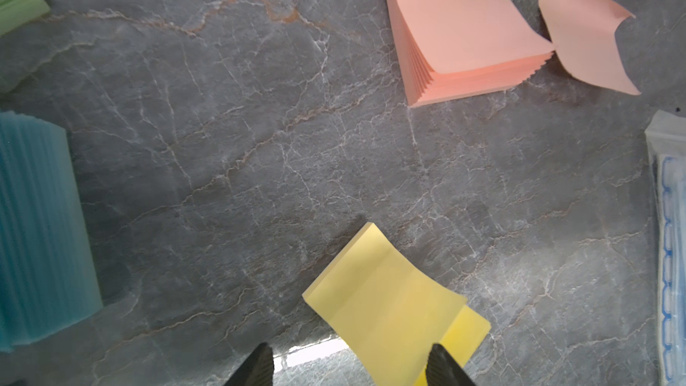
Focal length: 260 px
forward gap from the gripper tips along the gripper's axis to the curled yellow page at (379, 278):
43 mm
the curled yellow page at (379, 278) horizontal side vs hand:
right
